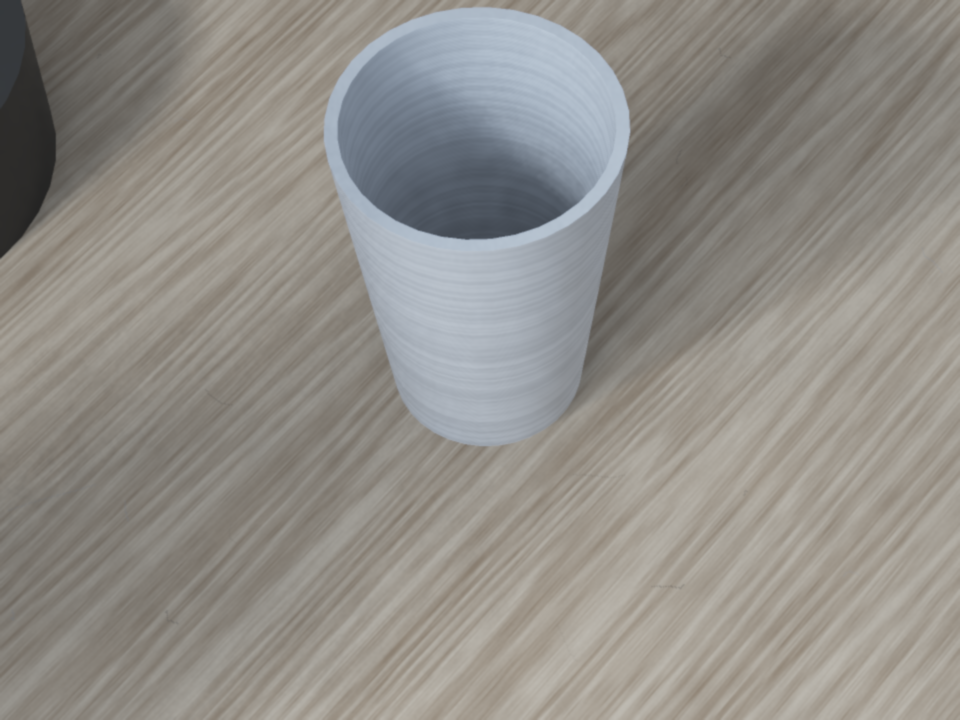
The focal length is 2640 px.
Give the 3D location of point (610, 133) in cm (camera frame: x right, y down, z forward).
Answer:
(2.9, -5.1, 59.5)

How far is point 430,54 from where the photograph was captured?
2.000 ft

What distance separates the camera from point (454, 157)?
639mm

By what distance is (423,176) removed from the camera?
63.9cm

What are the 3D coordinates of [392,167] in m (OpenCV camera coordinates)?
(-0.021, -0.046, 0.628)

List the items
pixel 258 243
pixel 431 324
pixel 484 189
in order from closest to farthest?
pixel 431 324, pixel 484 189, pixel 258 243

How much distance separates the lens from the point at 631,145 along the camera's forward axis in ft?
2.320

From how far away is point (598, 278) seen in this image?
0.618m

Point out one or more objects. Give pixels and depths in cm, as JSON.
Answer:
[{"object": "cup", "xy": [477, 169], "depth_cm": 64.3}]

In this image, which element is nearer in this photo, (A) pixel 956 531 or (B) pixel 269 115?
(A) pixel 956 531

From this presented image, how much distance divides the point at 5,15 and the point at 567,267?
0.584 feet

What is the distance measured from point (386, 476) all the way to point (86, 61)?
0.519ft

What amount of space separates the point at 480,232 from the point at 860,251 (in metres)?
0.102

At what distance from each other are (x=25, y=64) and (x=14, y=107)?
0.040 ft

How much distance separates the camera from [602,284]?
0.683 m

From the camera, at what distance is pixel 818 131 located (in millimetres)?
708

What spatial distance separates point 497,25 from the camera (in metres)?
0.605

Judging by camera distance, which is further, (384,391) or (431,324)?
(384,391)
